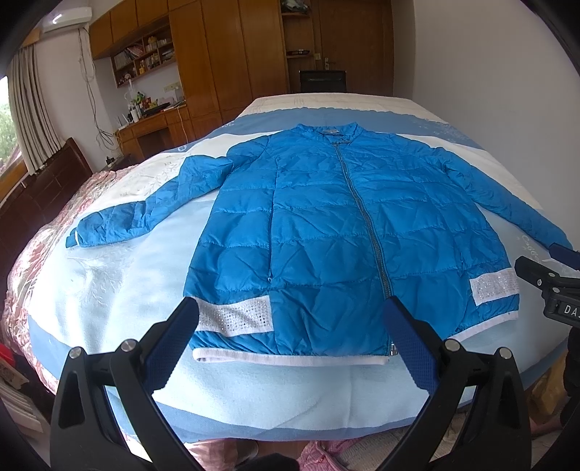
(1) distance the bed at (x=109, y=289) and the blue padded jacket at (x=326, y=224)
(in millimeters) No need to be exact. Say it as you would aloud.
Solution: Three hundred fifty-eight millimetres.
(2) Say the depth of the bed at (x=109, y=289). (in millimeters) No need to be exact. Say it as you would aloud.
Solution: Two hundred sixty-two millimetres.
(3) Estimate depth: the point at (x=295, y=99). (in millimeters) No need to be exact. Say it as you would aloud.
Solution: One thousand one millimetres.
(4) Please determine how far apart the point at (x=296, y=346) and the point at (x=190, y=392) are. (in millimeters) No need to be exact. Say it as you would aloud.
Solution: One hundred nineteen millimetres.
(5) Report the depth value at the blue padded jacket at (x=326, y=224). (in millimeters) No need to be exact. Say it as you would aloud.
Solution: Two hundred eighty-seven millimetres.
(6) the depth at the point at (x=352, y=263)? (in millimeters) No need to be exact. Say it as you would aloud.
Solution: Two hundred forty-two millimetres.
